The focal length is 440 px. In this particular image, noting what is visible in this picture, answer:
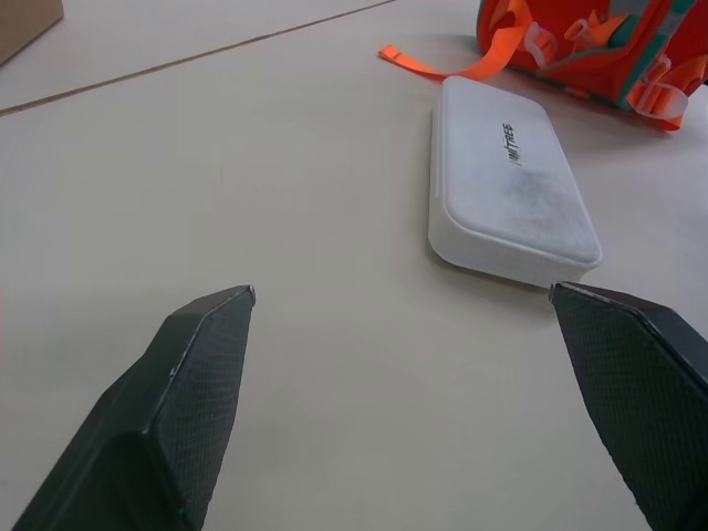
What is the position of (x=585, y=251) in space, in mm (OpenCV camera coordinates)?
(102, -7, 191)

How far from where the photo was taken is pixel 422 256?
207 mm

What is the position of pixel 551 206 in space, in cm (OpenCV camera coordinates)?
(9.6, -3.0, 21.1)

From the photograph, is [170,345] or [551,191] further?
[551,191]

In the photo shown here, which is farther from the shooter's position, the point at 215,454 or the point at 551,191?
the point at 551,191

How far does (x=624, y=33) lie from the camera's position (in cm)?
35.5

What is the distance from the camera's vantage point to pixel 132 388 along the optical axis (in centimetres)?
6.1

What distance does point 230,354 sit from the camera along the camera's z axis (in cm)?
8.4

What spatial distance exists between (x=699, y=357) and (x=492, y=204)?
14.4 cm

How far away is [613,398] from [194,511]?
7.2 cm

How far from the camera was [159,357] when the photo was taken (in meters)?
0.065

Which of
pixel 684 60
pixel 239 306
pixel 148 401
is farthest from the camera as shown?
pixel 684 60

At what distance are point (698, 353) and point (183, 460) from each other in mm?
77

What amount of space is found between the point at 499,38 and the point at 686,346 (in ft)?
1.243

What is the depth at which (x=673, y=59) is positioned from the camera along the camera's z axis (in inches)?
13.63

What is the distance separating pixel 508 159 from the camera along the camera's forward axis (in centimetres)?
23.5

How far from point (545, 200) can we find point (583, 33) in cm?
25.2

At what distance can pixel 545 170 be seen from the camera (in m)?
0.235

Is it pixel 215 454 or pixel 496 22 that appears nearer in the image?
pixel 215 454

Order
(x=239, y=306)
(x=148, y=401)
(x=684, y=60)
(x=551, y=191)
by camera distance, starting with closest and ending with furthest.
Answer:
(x=148, y=401)
(x=239, y=306)
(x=551, y=191)
(x=684, y=60)

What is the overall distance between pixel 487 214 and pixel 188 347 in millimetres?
157

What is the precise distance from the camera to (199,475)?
6.7cm

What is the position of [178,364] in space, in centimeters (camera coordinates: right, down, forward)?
(-2.6, 1.4, 6.4)
